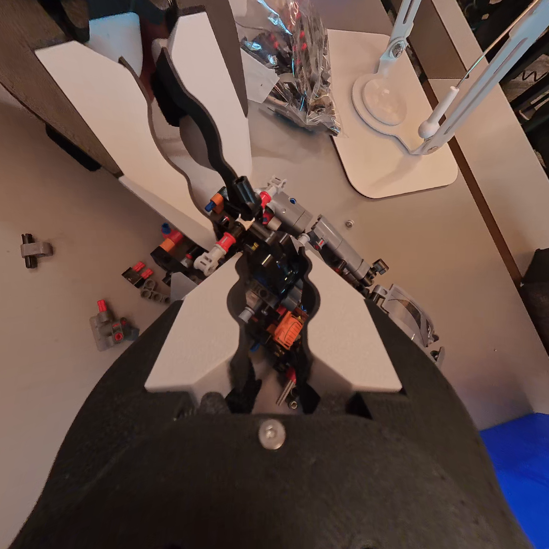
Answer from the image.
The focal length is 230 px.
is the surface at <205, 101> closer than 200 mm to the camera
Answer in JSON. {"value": true}
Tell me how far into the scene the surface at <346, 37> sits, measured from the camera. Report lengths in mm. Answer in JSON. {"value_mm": 293}
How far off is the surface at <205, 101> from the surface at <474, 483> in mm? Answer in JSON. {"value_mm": 155}
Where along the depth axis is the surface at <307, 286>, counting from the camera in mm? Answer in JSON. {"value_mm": 104}
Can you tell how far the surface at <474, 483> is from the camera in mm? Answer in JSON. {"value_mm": 46}
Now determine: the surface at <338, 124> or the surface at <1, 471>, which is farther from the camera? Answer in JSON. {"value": "surface at <338, 124>"}
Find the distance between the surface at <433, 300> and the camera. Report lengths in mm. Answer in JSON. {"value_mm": 245}
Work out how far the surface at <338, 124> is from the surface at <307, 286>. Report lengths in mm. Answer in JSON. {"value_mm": 211}
